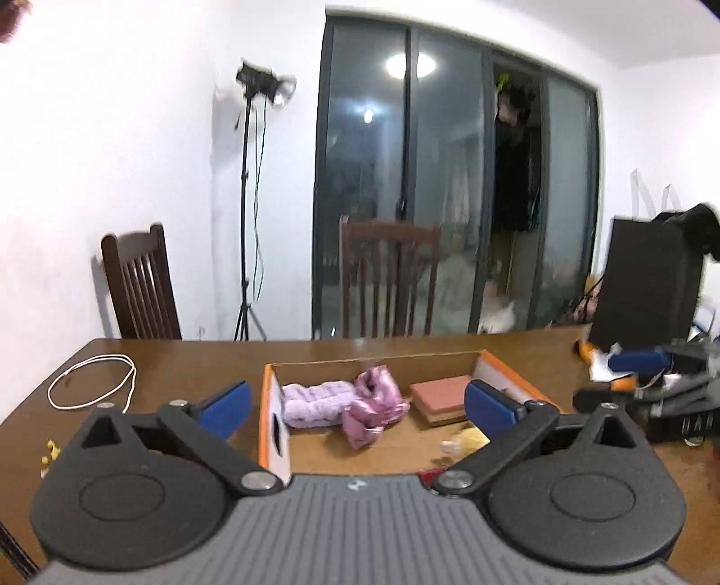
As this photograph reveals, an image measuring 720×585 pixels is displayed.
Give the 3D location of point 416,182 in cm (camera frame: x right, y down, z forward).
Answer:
(37.6, -76.8, 206.9)

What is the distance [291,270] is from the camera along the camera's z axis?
1952mm

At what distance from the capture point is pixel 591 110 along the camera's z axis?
2.035 metres

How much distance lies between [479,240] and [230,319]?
68.74 inches

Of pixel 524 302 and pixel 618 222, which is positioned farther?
pixel 524 302

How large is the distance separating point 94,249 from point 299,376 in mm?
627

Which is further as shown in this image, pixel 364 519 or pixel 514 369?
pixel 514 369

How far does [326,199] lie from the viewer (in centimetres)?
200.7

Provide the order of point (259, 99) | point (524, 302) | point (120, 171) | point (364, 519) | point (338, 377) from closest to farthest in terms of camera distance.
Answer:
point (364, 519) → point (338, 377) → point (120, 171) → point (259, 99) → point (524, 302)

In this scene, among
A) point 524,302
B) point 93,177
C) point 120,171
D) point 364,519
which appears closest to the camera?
point 364,519

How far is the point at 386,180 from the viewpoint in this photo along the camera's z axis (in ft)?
6.704

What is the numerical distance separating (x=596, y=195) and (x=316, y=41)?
8.070 feet

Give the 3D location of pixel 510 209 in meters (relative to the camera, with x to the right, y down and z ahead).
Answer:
(1.208, -0.727, 2.416)

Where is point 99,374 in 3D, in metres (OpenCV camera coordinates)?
(-0.480, 0.137, 0.477)

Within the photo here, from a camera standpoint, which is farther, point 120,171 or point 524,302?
point 524,302

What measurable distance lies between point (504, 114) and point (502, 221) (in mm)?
884

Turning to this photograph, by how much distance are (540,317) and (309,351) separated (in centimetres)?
246.5

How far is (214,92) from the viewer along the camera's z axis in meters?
1.507

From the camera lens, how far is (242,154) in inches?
60.87

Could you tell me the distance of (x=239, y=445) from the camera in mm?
370

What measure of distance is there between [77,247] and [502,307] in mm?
2839

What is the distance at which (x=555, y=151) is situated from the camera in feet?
6.918

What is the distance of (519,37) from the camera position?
1.728m
